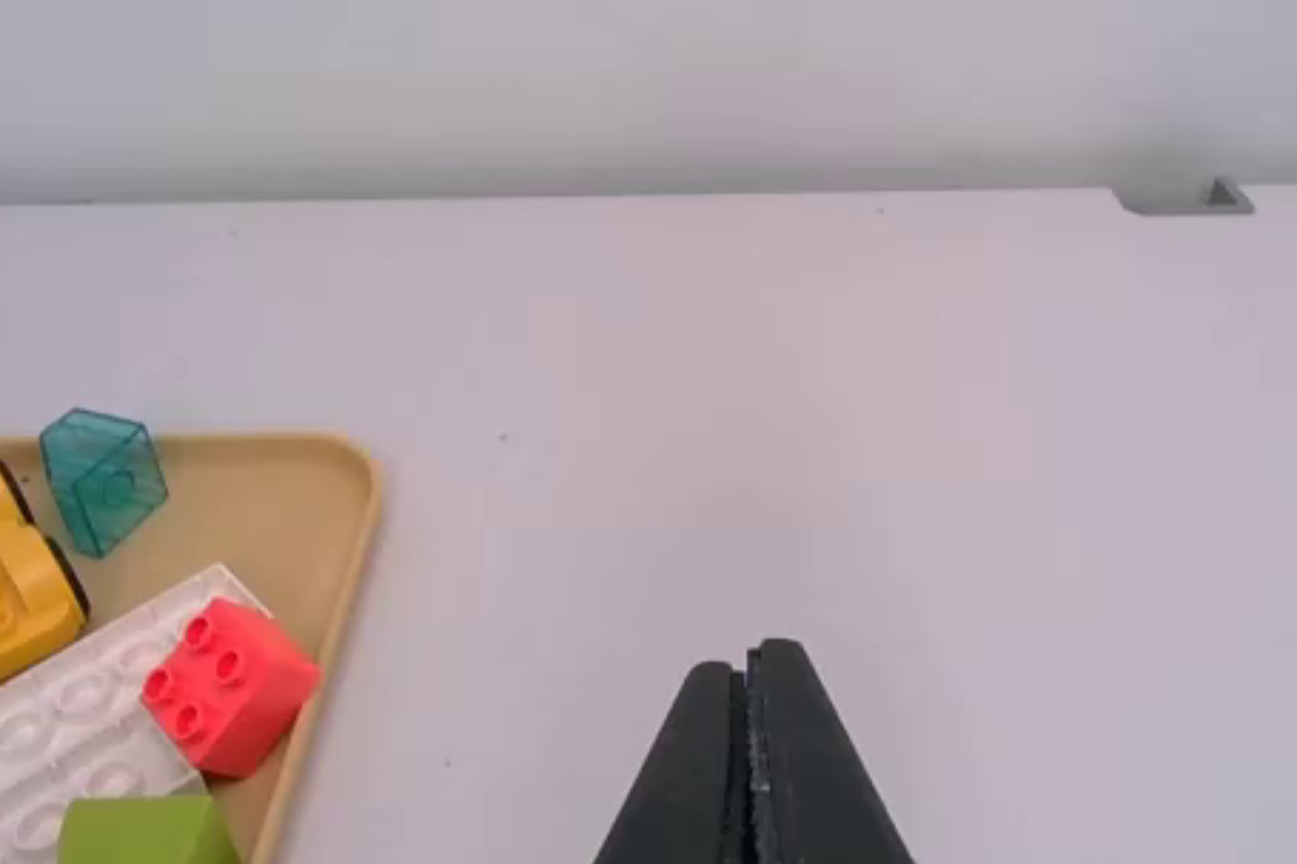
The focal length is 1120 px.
To line the red block at x=232, y=685 up vertically with the white plate block at x=15, y=791 in the picture, must the red block at x=232, y=685 slide to the right?
[1] no
[2] yes
Answer: 1
To push the white plate block at x=15, y=791 closer to the red block at x=232, y=685, which way in the camera image should the gripper shove it, right or left?
[1] left
[2] right
Answer: 2
